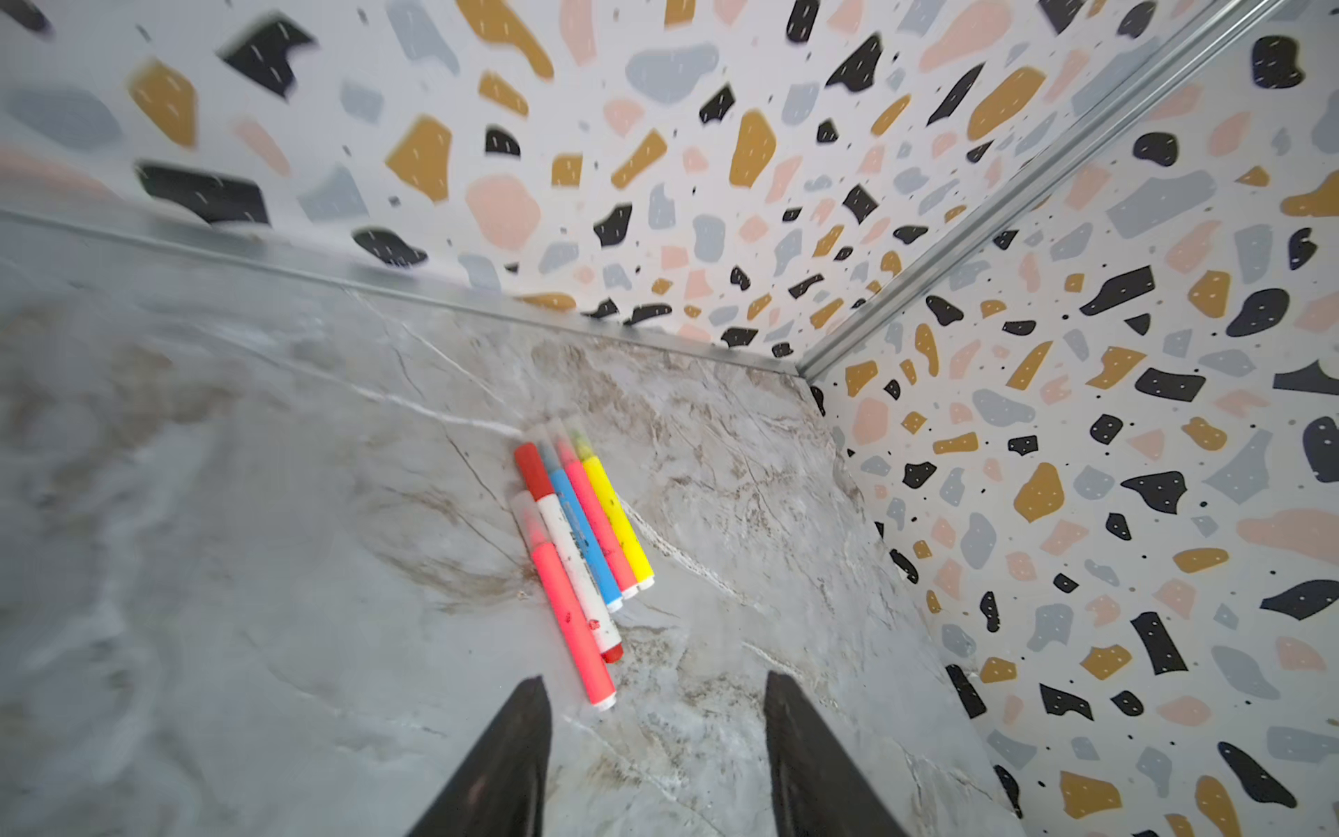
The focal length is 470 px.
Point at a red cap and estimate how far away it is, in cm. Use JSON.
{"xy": [534, 471], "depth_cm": 32.1}
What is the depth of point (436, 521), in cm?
28.0
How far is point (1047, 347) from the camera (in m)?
0.527
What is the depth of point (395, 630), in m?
0.243
